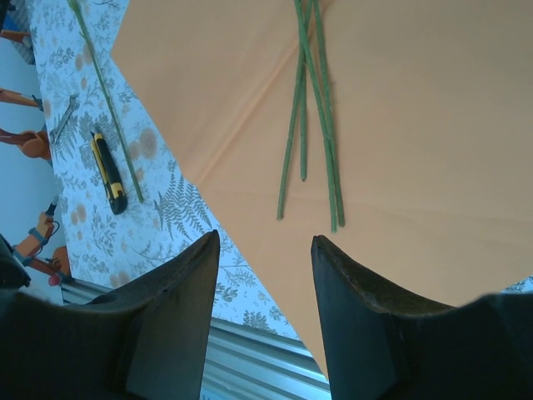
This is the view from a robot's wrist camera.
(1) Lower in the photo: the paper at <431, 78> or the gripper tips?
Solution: The gripper tips.
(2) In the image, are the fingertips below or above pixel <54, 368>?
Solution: Above.
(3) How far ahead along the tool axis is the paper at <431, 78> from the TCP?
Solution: Approximately 0.157m.
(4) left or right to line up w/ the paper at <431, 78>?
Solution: Right.
